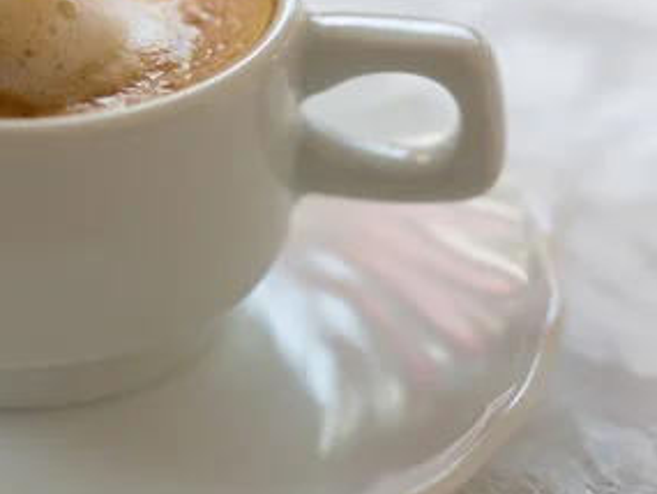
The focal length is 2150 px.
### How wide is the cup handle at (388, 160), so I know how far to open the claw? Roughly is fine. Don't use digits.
Two centimetres

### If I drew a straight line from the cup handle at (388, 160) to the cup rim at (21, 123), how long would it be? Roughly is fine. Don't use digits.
Five centimetres

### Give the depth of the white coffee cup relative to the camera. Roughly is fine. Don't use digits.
Twenty-three centimetres

